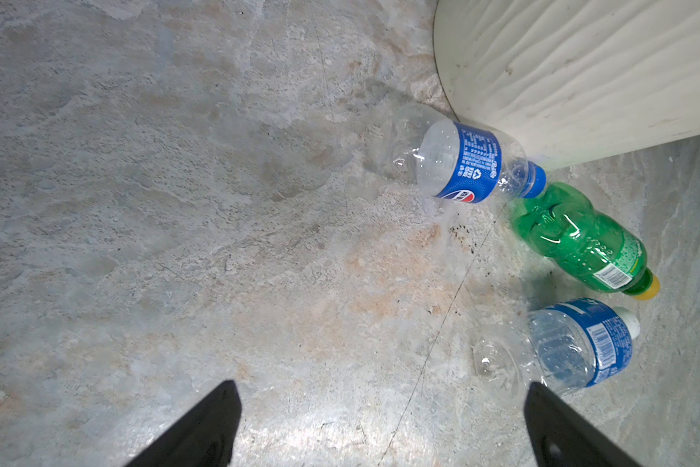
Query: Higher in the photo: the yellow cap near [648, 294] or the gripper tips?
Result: the yellow cap near [648, 294]
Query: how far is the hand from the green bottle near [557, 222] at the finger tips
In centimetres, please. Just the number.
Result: 23
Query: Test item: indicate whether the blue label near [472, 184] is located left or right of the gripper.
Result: right
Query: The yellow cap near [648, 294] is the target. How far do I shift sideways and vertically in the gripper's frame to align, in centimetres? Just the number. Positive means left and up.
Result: (-27, -10)
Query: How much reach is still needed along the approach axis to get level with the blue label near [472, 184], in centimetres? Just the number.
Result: 15
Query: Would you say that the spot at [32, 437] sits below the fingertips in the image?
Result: yes
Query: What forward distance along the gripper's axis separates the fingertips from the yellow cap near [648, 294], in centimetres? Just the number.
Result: 17
